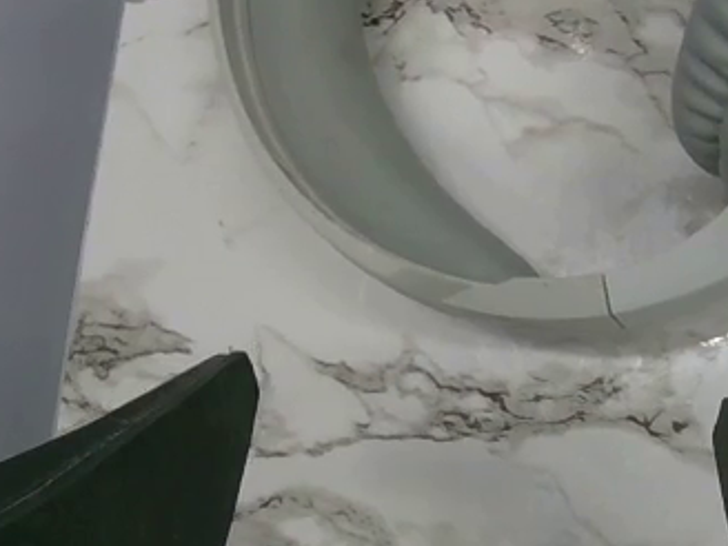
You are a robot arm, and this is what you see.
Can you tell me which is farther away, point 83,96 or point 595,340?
Point 83,96.
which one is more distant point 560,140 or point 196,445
Point 560,140.
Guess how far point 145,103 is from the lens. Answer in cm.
27.8 cm.
